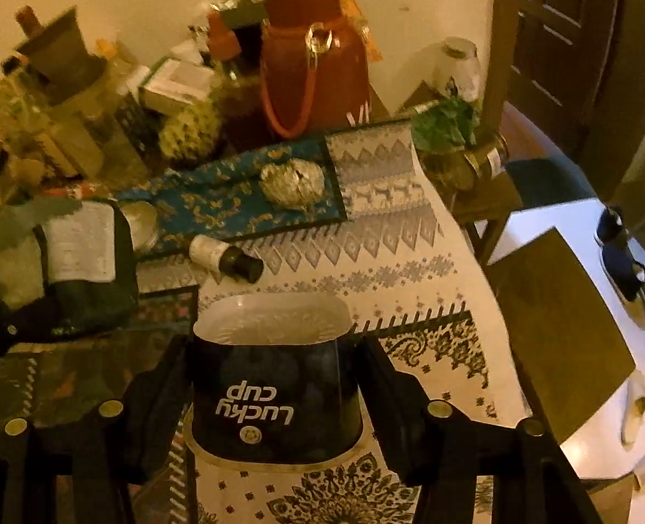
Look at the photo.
Q1. Could you figure out which of the custard apple near (188, 133) and the small dark bottle near (226, 259) is farther away?
A1. The custard apple.

Q2. How much distance separates the camera from the point at (393, 304)?
A2. 0.248m.

Q3. Camera-to-crumpled foil ball near (292, 183) range?
A3. 0.270m.

Q4. Estimate the distance between the camera and the red flask near (309, 57).
A4. 0.244m.

Q5. Does the point at (217, 420) appear closer to the camera than the patterned tablecloth near (391, 248) in this picture?
A5. Yep.

Q6. Any idea how far the custard apple near (188, 133) is from the small dark bottle near (226, 259)?
A6. 0.152m.

